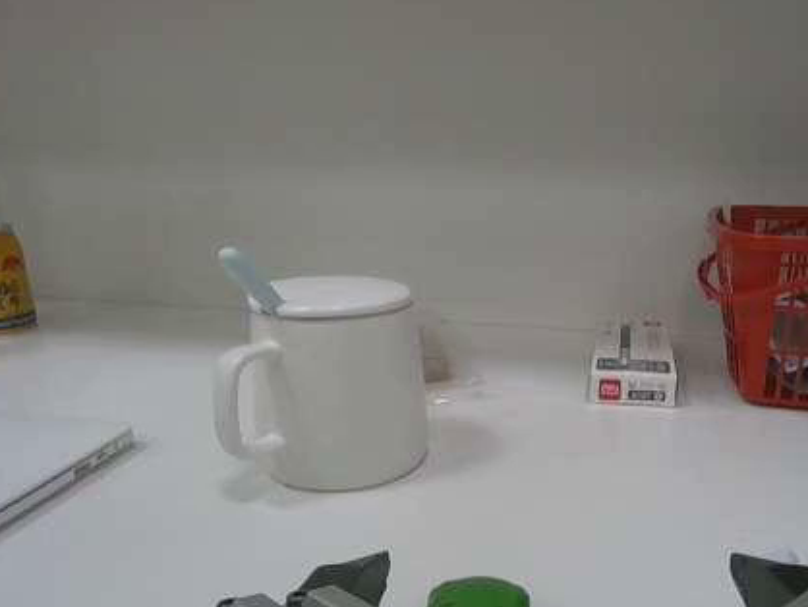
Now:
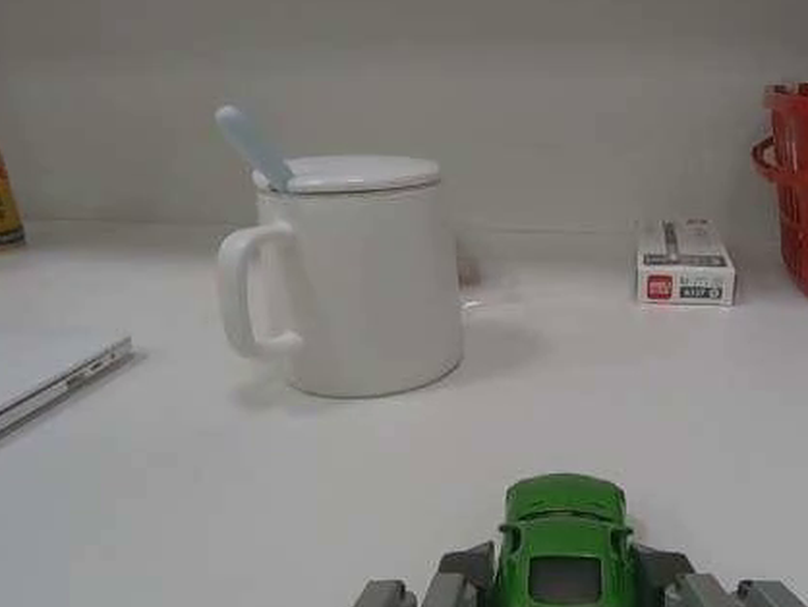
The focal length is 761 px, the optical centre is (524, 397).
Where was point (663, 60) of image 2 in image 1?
[624, 180]
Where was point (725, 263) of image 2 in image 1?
[670, 369]
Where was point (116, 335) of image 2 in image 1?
[120, 426]
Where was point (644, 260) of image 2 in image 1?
[598, 364]
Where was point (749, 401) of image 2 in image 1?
[676, 502]
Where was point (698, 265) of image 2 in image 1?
[645, 371]
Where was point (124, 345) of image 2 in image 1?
[127, 435]
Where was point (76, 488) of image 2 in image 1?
[81, 572]
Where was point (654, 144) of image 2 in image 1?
[615, 251]
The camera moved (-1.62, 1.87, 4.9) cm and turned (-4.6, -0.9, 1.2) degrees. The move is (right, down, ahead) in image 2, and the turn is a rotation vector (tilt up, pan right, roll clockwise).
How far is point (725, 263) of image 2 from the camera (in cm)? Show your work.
Match in image 1: (670, 369)
Lens distortion: small
With the camera's turn undone = (670, 369) rotated by (4.6, 0.9, -1.2) degrees = (682, 304)
Shift in x = 682 − 725 = -43 px
Pixels from centre = 682 − 524 = 158 px
Depth = (focal length × move right − pixels from centre × move ahead) ÷ shift = (761 × (-1.62) − 158 × 4.9) ÷ (-43) = (-1232.82 − 774.2) ÷ (-43) = -2007.02 ÷ (-43) = 46.7 cm
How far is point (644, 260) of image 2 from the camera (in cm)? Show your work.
Match in image 1: (598, 364)
Lens distortion: small
With the camera's turn undone = (598, 364) rotated by (4.6, 0.9, -1.2) degrees = (609, 301)
Shift in y = 301 − 260 = 41 px
Pixels from centre = 301 − 397 = -96 px
Depth = (focal length × move down − pixels from centre × move ahead) ÷ shift = (761 × 1.87 − (-96) × 4.9) ÷ 41 = (1423.07 − (-470.4)) ÷ 41 = 1893.47 ÷ 41 = 46.2 cm
